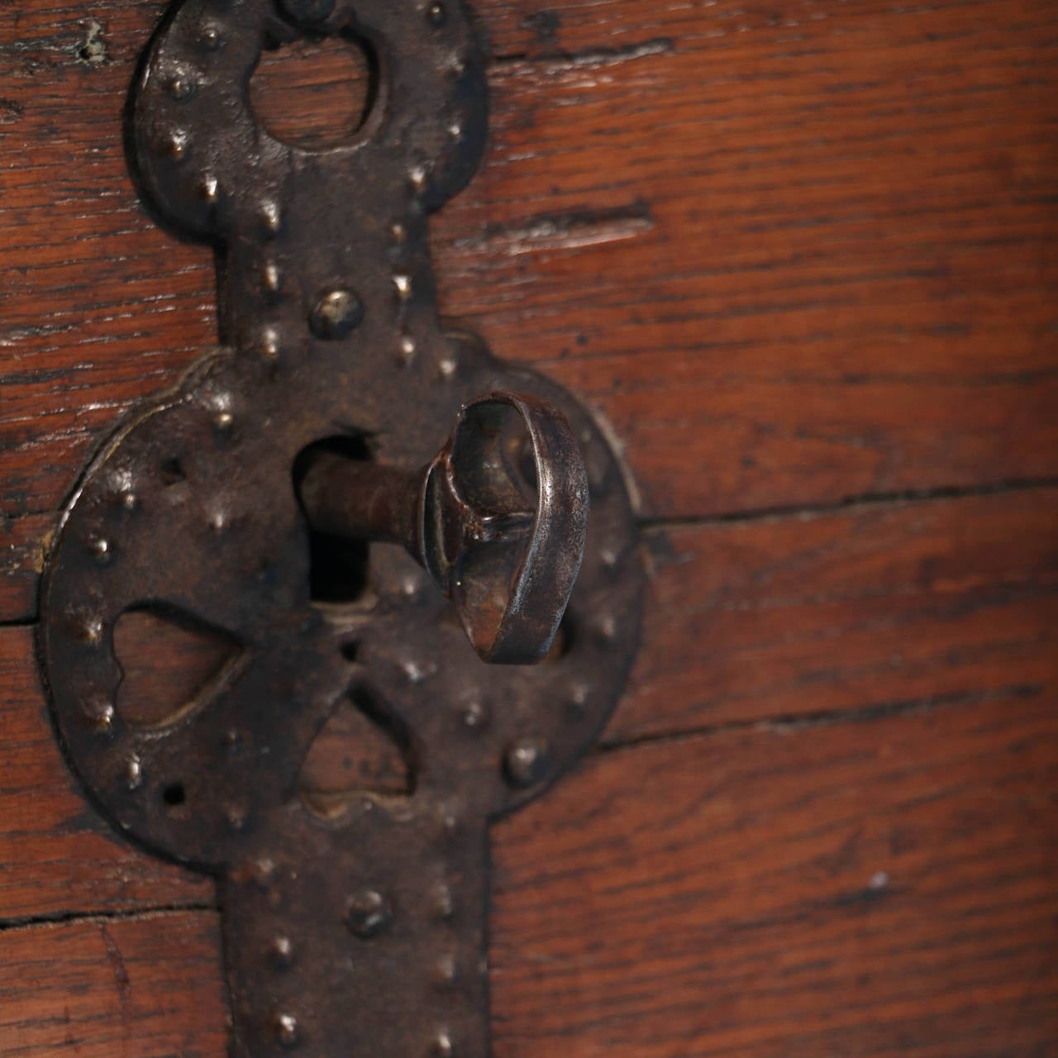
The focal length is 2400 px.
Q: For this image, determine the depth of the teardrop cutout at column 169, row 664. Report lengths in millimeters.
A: About 335 millimeters
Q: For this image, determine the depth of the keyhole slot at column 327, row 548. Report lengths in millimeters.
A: About 348 millimeters
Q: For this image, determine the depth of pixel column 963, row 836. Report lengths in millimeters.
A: About 390 millimeters
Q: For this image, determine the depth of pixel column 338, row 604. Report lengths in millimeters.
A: About 344 millimeters
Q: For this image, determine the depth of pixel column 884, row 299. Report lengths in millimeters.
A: About 368 millimeters
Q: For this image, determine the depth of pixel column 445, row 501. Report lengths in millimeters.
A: About 298 millimeters
